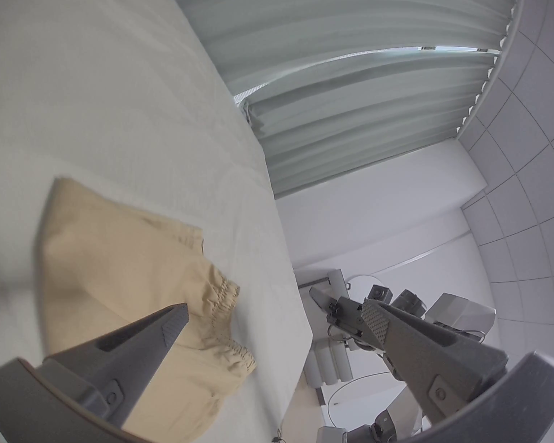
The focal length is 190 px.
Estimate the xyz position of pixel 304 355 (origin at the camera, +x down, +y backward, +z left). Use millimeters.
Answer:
(586, -717, -121)

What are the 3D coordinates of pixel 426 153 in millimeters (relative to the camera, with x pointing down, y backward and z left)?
(-883, -1994, -2002)

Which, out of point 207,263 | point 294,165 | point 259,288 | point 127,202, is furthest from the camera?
point 294,165

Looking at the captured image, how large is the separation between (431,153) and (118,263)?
3.04 m

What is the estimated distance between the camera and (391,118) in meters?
1.42

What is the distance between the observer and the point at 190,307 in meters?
0.21

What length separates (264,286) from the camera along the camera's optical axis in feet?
1.73

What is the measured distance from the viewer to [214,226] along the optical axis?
0.36 meters

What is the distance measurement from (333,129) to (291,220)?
1.15 metres

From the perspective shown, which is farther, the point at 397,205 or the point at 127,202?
the point at 397,205

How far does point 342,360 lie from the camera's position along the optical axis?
190.7 cm

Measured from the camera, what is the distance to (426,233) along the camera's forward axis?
218.4cm

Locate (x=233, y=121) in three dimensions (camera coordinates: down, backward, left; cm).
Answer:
(-48.1, -81.8, 20.7)

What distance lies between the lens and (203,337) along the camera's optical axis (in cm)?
20.7

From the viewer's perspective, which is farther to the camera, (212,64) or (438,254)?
(438,254)

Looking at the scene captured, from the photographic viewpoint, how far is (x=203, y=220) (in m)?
0.33

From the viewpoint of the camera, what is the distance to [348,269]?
2.38 meters

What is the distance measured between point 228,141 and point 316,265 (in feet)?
7.00

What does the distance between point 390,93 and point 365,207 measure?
1.32 m

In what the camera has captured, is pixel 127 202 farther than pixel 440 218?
No

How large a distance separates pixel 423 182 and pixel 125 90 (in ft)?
9.27

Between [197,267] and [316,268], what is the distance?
2.38 metres

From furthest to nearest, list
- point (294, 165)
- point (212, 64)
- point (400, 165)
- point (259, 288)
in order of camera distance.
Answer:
point (400, 165), point (294, 165), point (212, 64), point (259, 288)
